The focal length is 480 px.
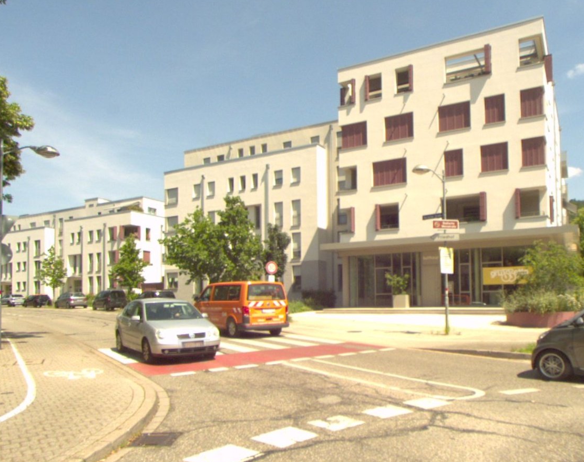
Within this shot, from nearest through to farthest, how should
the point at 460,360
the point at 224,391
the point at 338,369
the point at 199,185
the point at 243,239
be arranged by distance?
the point at 224,391 → the point at 338,369 → the point at 460,360 → the point at 243,239 → the point at 199,185

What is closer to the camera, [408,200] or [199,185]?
[408,200]

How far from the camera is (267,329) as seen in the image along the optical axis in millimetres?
16050

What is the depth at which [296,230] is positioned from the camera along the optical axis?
4245 cm

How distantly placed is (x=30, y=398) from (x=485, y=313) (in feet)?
69.0

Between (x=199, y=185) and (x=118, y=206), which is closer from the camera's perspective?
(x=199, y=185)

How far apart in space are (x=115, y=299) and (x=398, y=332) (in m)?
29.9

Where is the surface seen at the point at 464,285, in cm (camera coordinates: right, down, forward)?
(1225, 381, 3229)

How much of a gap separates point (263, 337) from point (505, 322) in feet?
35.6

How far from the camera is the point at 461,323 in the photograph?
20545mm

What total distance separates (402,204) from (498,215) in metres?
5.94

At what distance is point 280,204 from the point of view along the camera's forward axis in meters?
43.9

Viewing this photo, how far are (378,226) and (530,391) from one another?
23.9 metres

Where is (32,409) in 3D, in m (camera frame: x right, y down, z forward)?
(-3.74, 2.62, 7.14)

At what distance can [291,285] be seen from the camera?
4198 centimetres

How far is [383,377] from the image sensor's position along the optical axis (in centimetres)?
916

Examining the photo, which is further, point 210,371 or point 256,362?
point 256,362

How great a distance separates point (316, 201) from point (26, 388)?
33.9 metres

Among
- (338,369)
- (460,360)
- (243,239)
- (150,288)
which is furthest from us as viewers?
(150,288)

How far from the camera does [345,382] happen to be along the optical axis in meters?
8.70

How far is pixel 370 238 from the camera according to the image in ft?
103

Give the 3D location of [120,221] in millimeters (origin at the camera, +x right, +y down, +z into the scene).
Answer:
(-19990, -852, 60420)

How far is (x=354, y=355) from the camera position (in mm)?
12209
